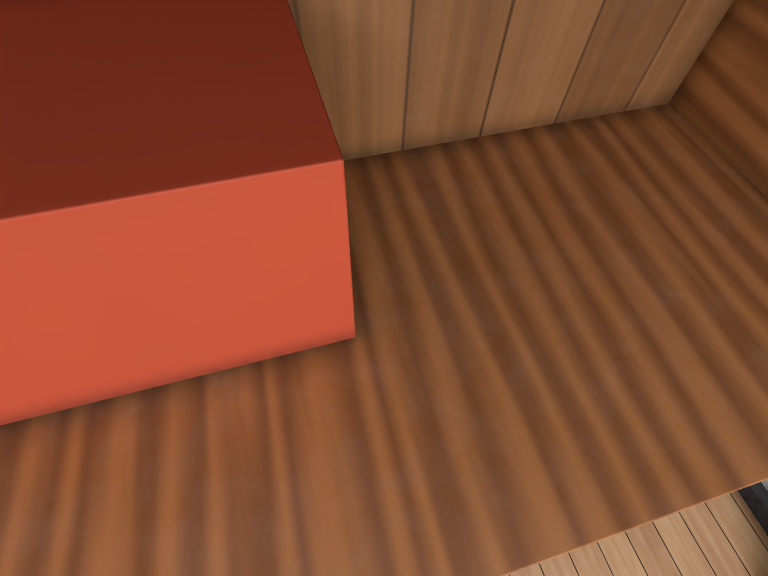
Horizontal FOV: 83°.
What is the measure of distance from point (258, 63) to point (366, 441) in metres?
0.370

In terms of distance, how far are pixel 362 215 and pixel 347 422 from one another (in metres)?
0.299

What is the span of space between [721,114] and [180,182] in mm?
835

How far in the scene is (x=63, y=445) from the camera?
1.465ft

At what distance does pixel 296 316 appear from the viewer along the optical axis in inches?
17.46

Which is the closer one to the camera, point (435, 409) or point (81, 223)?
point (81, 223)

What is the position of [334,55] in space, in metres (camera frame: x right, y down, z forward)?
(-0.063, -0.295, 0.550)

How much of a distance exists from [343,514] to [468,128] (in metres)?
0.590

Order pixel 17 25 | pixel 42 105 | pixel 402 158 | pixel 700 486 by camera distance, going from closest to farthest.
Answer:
1. pixel 42 105
2. pixel 17 25
3. pixel 700 486
4. pixel 402 158

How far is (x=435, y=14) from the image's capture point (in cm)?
54.4

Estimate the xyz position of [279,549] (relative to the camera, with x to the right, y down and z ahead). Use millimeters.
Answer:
(-97, 242, 401)

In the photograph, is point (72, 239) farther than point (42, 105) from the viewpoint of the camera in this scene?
No

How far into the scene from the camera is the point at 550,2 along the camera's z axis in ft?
1.881

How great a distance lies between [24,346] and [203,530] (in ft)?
0.743

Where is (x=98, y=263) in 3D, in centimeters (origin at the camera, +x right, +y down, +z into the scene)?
(-20.4, -1.7, 30.9)

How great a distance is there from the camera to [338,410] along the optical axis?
0.473 meters

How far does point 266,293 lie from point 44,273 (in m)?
0.161

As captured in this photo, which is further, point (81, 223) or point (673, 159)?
point (673, 159)

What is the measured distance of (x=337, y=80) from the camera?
57.9 cm

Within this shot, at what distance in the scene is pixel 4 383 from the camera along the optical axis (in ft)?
1.297

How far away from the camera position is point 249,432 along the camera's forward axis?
458 mm

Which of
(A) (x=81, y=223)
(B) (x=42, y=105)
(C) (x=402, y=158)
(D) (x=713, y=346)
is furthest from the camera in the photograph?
(C) (x=402, y=158)

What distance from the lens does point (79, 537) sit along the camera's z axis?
0.403m
